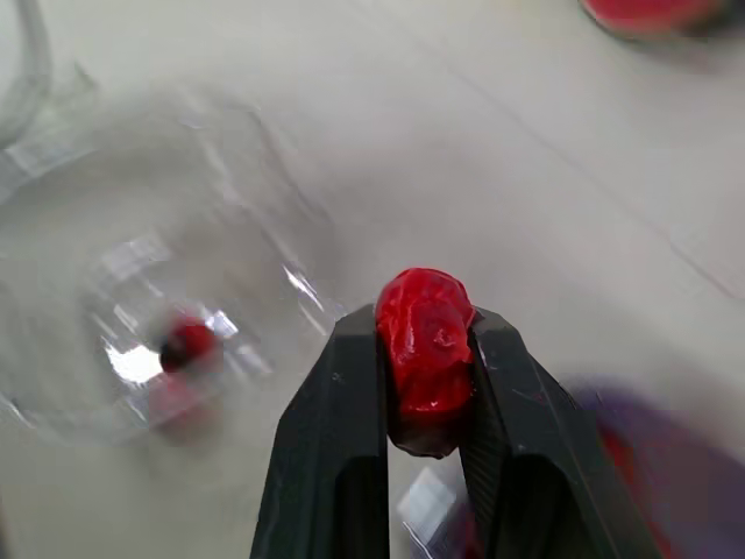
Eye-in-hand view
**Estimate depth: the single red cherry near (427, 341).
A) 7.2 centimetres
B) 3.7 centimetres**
A

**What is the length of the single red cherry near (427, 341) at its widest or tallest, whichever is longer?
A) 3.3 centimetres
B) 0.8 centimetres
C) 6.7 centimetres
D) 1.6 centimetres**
A

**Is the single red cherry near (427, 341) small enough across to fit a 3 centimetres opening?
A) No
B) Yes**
B

